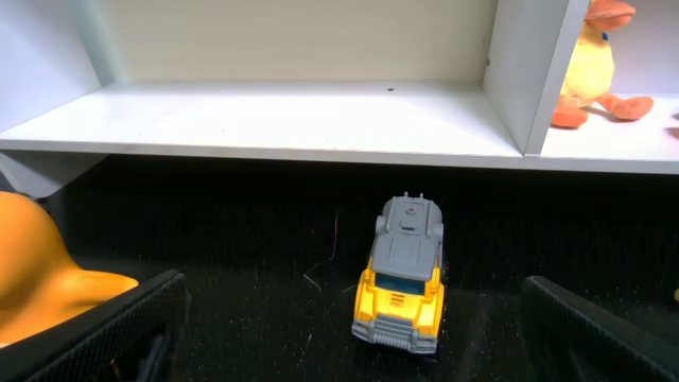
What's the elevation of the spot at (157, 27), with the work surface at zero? 173 mm
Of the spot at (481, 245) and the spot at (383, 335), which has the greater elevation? the spot at (383, 335)
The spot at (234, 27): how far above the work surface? 171 mm
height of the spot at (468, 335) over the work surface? 0 mm
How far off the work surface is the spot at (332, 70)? 116 mm
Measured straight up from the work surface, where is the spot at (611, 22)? 183 mm
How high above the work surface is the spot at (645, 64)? 126 mm
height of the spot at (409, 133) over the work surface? 99 mm
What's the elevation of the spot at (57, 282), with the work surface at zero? 80 mm
